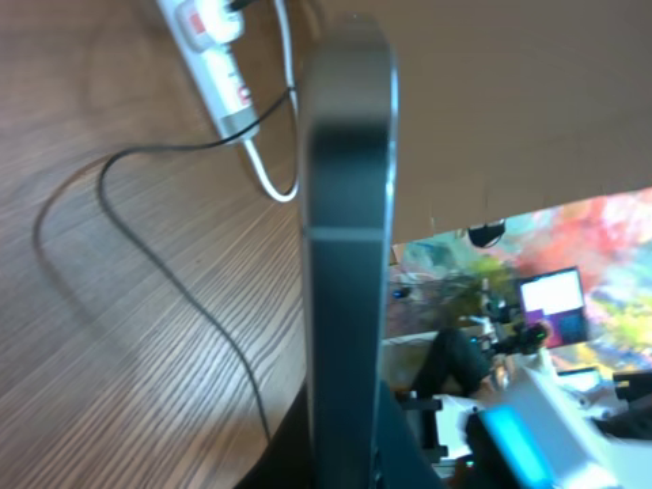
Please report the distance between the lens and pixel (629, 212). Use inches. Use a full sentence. The camera is separated from pixel (629, 212) by 87.1 inches.
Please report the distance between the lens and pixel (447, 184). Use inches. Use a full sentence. The camera is separated from pixel (447, 184) by 35.4 inches.
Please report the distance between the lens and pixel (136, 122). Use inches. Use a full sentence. The camera is separated from pixel (136, 122) by 15.9 inches.
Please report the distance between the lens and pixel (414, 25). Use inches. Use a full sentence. The camera is separated from pixel (414, 25) by 30.5 inches.
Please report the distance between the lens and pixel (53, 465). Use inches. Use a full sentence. The camera is separated from pixel (53, 465) by 11.2 inches.
